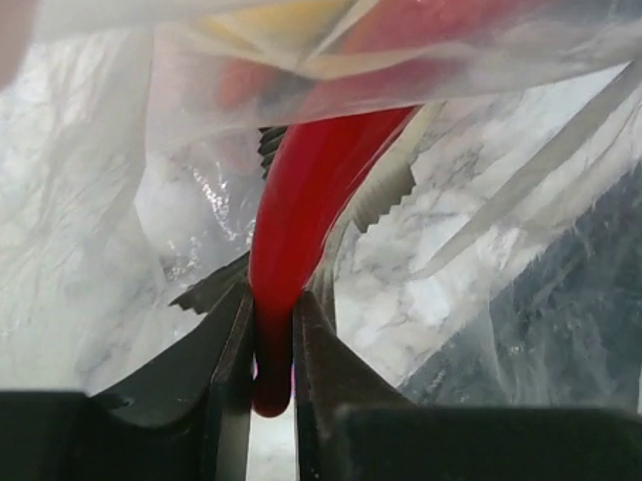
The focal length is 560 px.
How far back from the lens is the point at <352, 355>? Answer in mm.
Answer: approx. 97 millimetres
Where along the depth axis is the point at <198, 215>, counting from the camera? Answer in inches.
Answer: approx. 8.6 inches
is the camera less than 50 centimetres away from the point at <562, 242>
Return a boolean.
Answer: true
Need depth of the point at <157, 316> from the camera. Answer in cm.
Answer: approx. 21.8 centimetres
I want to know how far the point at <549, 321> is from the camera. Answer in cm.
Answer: approx. 29.4 centimetres
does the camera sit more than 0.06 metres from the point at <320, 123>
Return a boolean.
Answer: true
